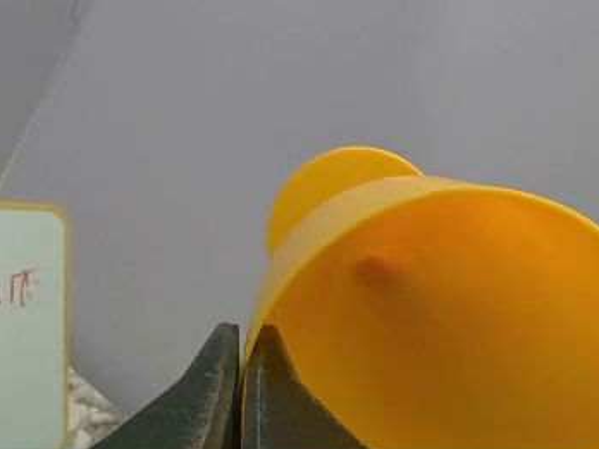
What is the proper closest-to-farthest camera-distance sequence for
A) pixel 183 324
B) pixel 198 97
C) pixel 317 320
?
pixel 317 320 < pixel 198 97 < pixel 183 324

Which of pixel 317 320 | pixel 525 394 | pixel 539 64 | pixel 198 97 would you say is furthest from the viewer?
pixel 198 97

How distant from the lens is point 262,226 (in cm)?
84.0

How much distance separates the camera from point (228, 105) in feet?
2.71

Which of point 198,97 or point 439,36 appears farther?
point 198,97

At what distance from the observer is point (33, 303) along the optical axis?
70.8cm

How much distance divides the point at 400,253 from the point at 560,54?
58.5 centimetres

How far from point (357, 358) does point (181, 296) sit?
2.357ft

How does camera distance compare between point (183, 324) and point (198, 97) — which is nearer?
point (198, 97)

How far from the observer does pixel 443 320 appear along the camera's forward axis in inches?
7.62

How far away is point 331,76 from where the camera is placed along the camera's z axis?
77.9 centimetres

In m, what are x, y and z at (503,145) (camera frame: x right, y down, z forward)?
(0.218, -0.084, 0.734)

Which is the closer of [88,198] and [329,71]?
[329,71]

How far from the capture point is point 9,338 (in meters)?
0.68

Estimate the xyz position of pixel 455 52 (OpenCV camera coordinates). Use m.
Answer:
(0.166, -0.183, 0.733)

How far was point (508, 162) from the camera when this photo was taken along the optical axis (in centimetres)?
73.5

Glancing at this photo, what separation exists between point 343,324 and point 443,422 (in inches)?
1.57

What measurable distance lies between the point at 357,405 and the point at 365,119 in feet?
2.01

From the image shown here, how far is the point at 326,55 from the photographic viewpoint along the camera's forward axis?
2.549 ft

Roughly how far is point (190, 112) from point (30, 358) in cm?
35.0

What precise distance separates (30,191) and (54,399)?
0.34 metres

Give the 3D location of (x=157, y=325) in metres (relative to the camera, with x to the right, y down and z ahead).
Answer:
(-0.194, 0.139, 0.910)

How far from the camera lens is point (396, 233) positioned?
7.58 inches
